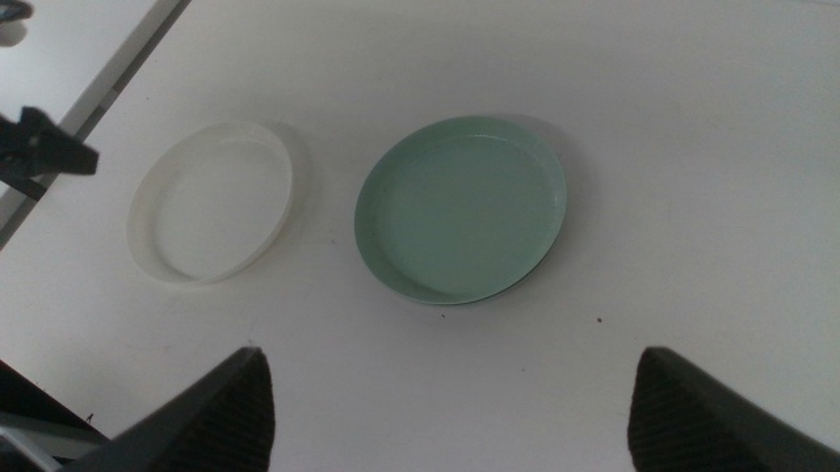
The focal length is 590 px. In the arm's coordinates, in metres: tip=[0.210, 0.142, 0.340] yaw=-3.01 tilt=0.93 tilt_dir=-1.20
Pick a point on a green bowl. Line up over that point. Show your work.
Green bowl: at (462, 209)
Where the gripper would land: below the picture
Gap right in the picture ≈ -0.068 m
Gap up in the picture ≈ 0.256 m
Picture right, in the arm's axes = (cos(yaw), sin(yaw)) = (cos(-3.01), sin(-3.01)) = (-0.991, -0.131)
Picture up, in the arm's axes = (-sin(yaw), cos(yaw)) = (0.131, -0.991)
Move = gap right * picture right + gap up * picture up = -0.068 * (-0.991, -0.131) + 0.256 * (0.131, -0.991) = (0.101, -0.245) m
Goal = tip + move = (0.210, 0.142) + (0.101, -0.245) = (0.311, -0.103) m
Distance to move = sqrt(0.101^2 + (-0.245)^2) = 0.265 m
Lined up to begin with (within 0.02 m)? 0.265 >= 0.02, so no
